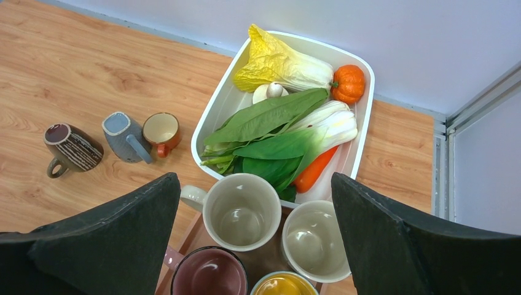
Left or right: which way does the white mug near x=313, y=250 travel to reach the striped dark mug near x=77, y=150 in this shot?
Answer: left
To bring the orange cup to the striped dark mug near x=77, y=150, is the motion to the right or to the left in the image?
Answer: left
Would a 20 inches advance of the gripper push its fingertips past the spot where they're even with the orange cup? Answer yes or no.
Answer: Yes
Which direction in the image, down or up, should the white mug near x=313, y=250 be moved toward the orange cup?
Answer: up
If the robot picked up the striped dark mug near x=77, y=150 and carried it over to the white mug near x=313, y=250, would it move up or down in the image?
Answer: down
